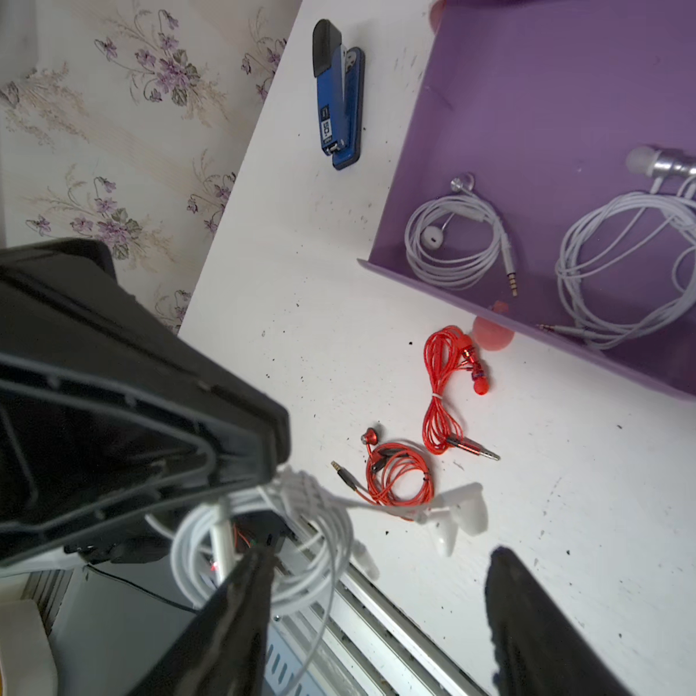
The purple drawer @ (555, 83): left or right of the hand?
right
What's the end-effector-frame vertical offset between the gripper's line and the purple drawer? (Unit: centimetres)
up: 11
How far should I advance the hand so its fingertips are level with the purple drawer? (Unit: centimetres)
22
